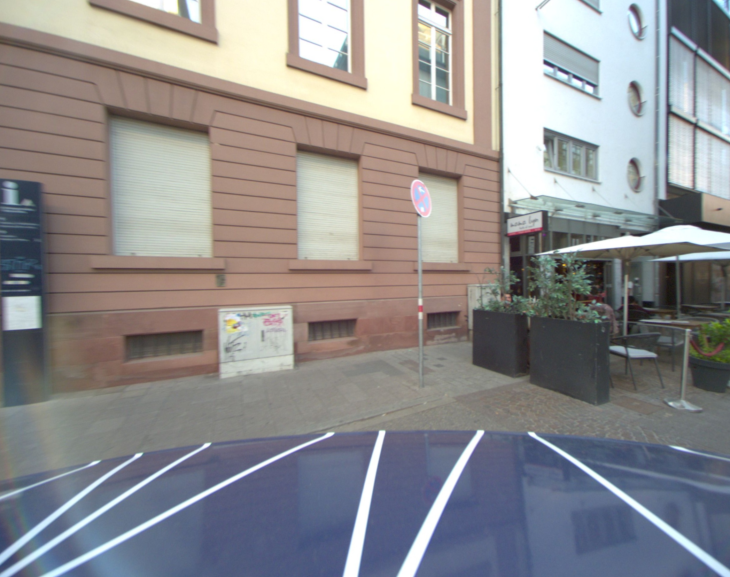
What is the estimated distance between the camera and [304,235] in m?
5.70

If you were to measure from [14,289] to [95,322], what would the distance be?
2.79 feet

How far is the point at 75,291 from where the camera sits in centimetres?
429

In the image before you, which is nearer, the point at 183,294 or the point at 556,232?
the point at 183,294

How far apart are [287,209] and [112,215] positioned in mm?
2530

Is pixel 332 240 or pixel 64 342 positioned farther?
pixel 332 240

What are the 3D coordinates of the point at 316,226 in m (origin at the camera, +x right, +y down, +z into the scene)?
(-0.93, -1.23, 5.80)

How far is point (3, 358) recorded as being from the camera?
12.5 feet

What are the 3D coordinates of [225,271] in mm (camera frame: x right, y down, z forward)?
(-2293, -277, 4974)

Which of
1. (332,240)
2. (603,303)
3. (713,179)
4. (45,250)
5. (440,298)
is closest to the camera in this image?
(45,250)

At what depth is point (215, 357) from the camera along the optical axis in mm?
4879

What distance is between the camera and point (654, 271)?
423 inches

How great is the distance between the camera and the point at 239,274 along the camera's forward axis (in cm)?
510

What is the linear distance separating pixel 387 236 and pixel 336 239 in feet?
3.50

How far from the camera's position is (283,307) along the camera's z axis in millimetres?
5404

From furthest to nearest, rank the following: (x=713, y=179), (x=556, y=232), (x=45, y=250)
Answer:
(x=713, y=179)
(x=556, y=232)
(x=45, y=250)

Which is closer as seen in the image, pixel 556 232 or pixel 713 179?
pixel 556 232

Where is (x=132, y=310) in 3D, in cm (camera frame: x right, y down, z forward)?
(-343, 33, 455)

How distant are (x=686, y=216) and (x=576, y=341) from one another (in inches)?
468

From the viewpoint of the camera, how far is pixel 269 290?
5.27 m

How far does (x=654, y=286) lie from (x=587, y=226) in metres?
4.90

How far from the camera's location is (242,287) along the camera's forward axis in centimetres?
512

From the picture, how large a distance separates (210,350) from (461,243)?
5.74 meters
